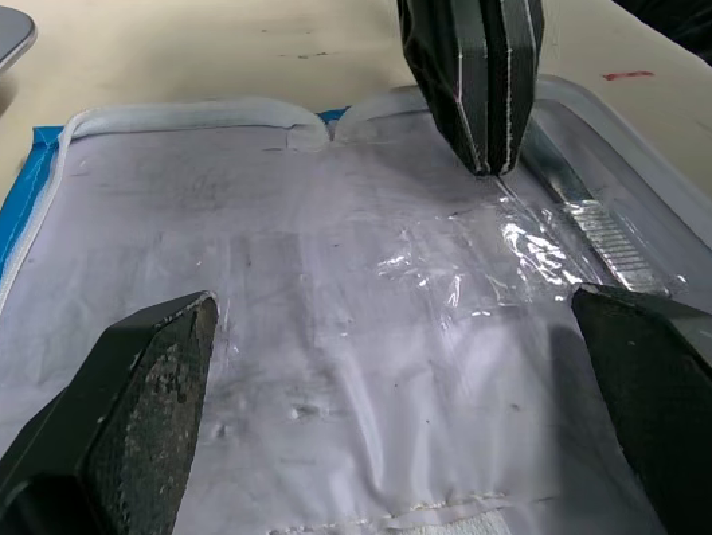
Is the spot at (222, 274) out past 30 cm from the camera? True or false?
False.
Tell me how far it is between the spot at (370, 367) and the spot at (222, 274). Answer in cm.
4.3 cm.
From where this photo was taken, how far away is the spot at (370, 367) in cm?
10.4 cm.
dist the spot at (566, 234) to the spot at (414, 129) in cm?
5.5 cm.
Estimate, in the real 3D scene, the distance from the spot at (254, 114) to the spot at (558, 434). Answer in cm.
12.5 cm.
